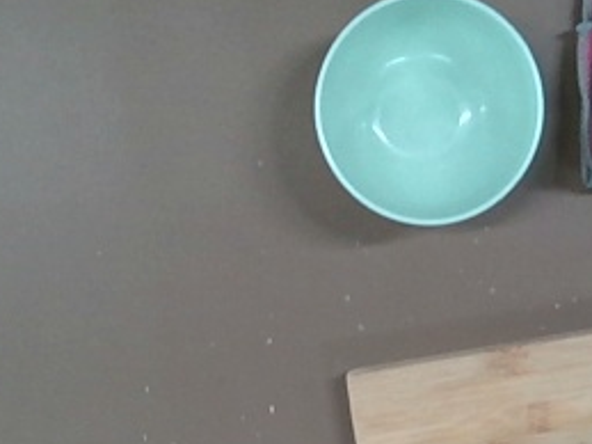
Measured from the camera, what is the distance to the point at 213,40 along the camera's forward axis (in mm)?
518

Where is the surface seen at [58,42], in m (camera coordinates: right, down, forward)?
(-0.132, -0.099, 0.520)

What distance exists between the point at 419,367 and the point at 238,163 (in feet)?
0.518

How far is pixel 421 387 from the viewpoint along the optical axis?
51.1cm

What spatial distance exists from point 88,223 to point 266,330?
4.72 inches

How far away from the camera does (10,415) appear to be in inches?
20.89

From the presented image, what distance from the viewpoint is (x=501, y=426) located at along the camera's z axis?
1.674 feet

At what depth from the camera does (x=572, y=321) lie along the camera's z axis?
0.521 meters

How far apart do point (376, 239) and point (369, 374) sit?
0.261 ft

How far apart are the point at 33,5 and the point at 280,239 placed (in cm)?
18.8

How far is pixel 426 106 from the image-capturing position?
0.503 meters

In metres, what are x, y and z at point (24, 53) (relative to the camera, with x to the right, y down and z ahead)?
(-0.151, -0.092, 0.521)

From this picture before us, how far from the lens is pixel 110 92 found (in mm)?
521

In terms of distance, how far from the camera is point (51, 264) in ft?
1.726

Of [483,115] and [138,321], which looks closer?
[483,115]

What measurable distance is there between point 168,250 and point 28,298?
3.38 inches

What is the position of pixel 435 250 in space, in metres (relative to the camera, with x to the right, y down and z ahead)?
(0.083, 0.018, 0.522)

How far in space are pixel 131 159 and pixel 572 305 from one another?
0.898 feet

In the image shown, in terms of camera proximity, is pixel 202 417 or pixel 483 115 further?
pixel 202 417

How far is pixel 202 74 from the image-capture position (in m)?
0.520
